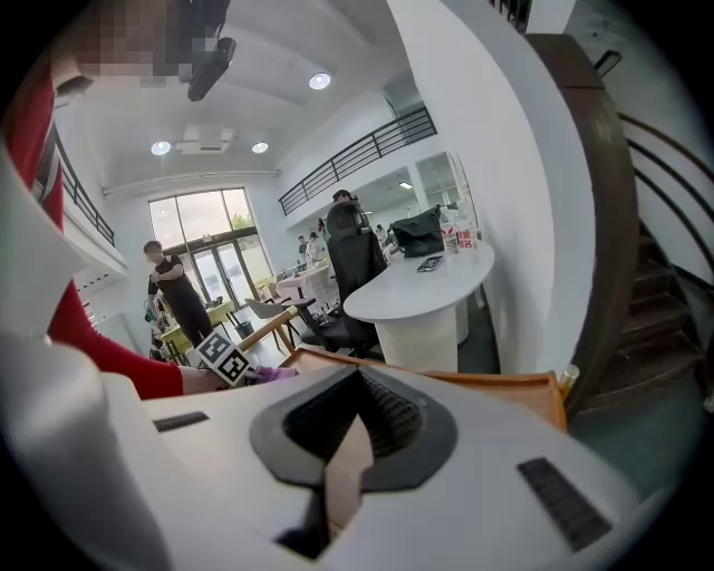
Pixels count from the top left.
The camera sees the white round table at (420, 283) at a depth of 0.5 m.
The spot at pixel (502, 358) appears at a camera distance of 0.6 m.
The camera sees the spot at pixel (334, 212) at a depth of 0.8 m.
